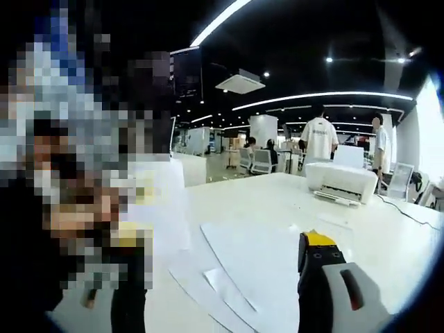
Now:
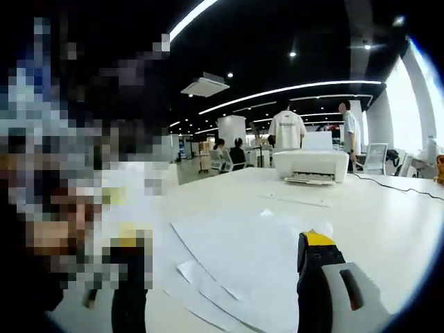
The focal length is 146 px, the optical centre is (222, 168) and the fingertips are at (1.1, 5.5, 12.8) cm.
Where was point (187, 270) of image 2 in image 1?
[213, 277]
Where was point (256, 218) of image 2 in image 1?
[283, 232]
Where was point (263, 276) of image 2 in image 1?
[283, 292]
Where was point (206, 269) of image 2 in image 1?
[232, 279]
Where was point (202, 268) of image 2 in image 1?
[228, 277]
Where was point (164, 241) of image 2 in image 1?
[192, 244]
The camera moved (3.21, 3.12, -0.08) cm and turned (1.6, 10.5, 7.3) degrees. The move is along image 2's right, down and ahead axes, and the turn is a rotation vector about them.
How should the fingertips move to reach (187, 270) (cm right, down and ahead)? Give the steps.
Same point in image 1: (213, 277)
Lens distortion: too large to triangulate
Depth by eye ~ 19.7 cm
Right of the camera ~ -5.9 cm
Down from the camera ~ 17.1 cm
Offset = (right, down, depth) - fingertips = (-5.9, 17.1, 19.7) - (1.1, 5.5, 12.8) = (-7.0, 11.6, 6.9) cm
Would closing now pinch that exact spot? no
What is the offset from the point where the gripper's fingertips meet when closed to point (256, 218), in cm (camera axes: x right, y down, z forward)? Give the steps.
Same point in image 1: (283, 232)
Lens distortion: too large to triangulate
Depth by eye ~ 36.8 cm
Right of the camera ~ 9.0 cm
Down from the camera ~ 13.5 cm
Offset = (right, down, depth) - fingertips = (9.0, 13.5, 36.8) - (1.1, 5.5, 12.8) = (7.9, 8.0, 24.0) cm
Would closing now pinch that exact spot? no
